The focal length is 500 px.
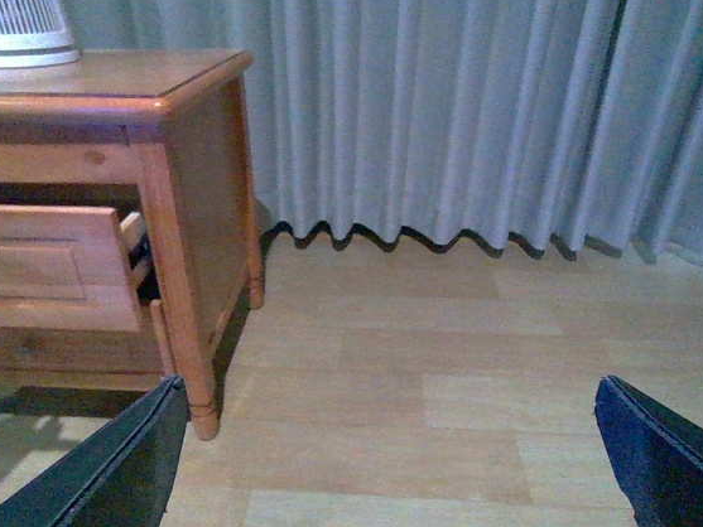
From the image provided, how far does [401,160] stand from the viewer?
3.754 ft

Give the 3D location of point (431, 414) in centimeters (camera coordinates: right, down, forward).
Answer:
(13.0, 24.7, 81.2)

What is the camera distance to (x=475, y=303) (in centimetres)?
110.2

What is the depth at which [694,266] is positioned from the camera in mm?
1253

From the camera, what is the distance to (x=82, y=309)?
1.921 feet

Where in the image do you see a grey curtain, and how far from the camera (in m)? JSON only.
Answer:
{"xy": [473, 100], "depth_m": 1.089}

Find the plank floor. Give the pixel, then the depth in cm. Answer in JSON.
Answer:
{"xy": [448, 415], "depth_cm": 81.0}

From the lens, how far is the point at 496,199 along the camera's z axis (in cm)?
121.1

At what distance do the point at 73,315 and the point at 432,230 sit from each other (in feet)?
2.852

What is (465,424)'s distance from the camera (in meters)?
0.794

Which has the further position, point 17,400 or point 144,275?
point 17,400

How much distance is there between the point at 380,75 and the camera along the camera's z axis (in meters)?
1.061

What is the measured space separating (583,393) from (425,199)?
571mm

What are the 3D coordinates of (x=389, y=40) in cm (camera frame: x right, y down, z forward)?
(7.7, -45.1, 103.2)

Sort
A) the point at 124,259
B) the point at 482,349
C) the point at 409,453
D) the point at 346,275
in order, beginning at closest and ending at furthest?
the point at 124,259, the point at 409,453, the point at 482,349, the point at 346,275

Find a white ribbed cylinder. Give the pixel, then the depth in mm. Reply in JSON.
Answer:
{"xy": [13, 17], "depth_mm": 659}

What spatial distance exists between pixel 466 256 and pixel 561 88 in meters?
0.434

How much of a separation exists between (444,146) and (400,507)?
2.560 feet

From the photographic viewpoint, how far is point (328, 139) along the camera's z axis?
1137 millimetres

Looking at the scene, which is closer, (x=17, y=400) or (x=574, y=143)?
(x=17, y=400)
